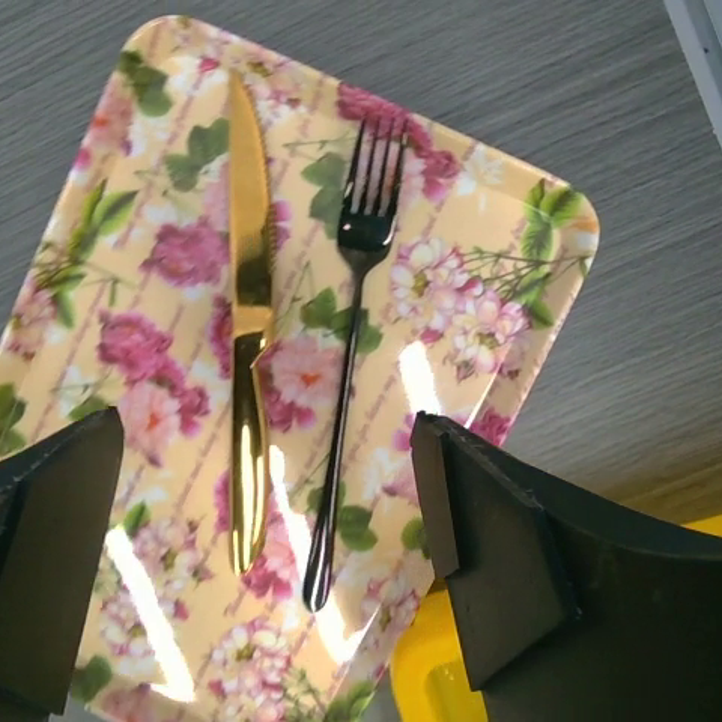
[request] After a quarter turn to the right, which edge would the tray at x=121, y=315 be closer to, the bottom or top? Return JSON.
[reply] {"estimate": "top"}
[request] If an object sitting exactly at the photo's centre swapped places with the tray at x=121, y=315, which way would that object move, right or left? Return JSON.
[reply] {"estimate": "left"}
